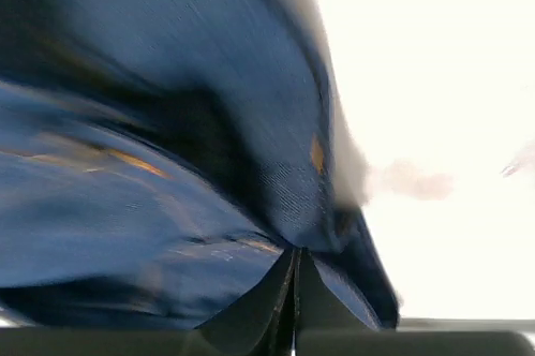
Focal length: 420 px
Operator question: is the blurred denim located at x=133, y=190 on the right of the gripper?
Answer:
no
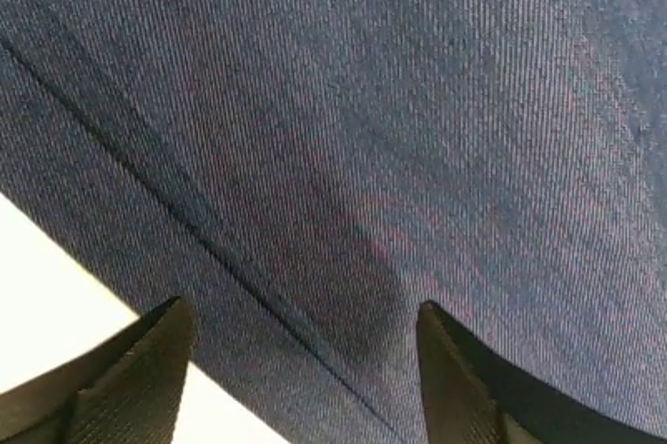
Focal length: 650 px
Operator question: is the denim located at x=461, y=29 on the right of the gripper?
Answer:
yes
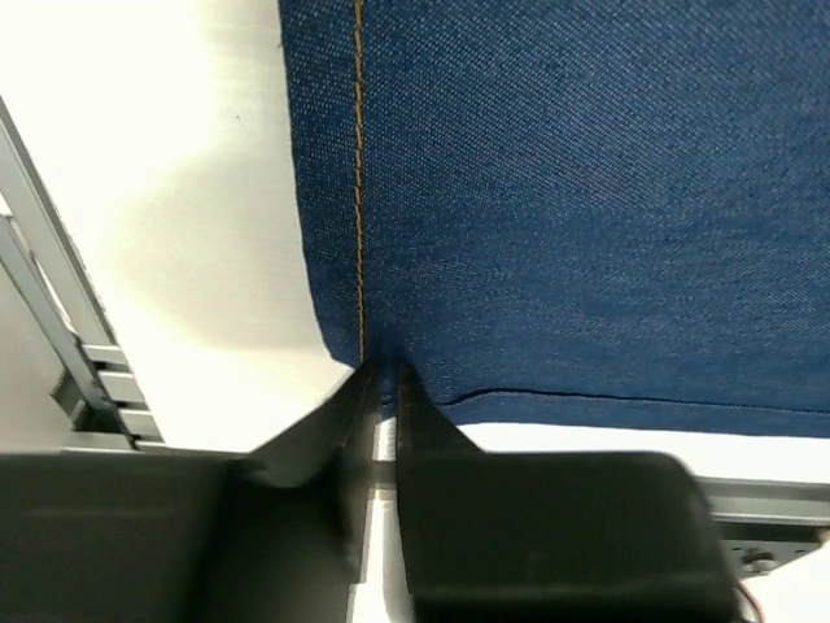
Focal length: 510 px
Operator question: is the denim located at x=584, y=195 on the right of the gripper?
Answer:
yes
